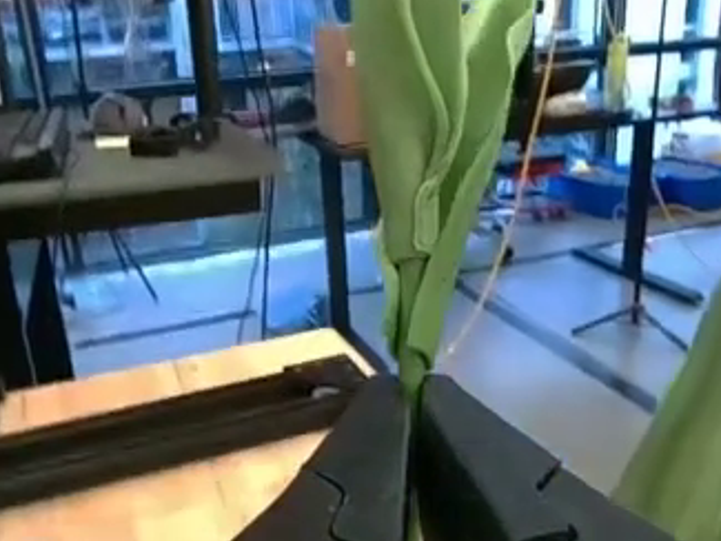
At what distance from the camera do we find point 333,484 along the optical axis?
0.070 m

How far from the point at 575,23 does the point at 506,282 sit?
1.669 metres

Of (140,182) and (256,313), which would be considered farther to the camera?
(256,313)

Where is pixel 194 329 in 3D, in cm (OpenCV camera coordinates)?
(-64.9, 22.9, 278.7)

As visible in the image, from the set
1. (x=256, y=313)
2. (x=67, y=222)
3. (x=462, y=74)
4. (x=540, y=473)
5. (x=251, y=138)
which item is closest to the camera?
(x=540, y=473)

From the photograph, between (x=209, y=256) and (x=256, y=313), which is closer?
(x=256, y=313)

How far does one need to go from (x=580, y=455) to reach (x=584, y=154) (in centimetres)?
248.5

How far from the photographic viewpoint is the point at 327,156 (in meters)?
2.295

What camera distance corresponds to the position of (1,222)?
0.766 metres

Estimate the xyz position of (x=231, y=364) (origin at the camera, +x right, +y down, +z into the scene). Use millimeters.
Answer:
(-123, 90, 682)

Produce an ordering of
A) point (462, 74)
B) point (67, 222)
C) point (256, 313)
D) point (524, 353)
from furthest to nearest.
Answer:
point (256, 313) > point (524, 353) > point (67, 222) > point (462, 74)

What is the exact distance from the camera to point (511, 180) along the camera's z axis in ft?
12.318

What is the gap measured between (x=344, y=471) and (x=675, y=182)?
4056 mm

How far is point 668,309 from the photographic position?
285.7 cm

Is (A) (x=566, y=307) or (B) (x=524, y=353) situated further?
(A) (x=566, y=307)

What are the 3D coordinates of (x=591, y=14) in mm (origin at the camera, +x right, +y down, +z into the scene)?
(1263, -1406, 3983)

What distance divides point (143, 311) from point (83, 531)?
2622 millimetres

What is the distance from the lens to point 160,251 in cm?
340.9

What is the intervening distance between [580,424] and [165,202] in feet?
5.366

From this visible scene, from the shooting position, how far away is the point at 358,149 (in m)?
2.207

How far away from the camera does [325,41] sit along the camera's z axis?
7.591 ft

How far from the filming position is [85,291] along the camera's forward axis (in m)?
3.241

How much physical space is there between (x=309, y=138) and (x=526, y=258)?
1.550 meters
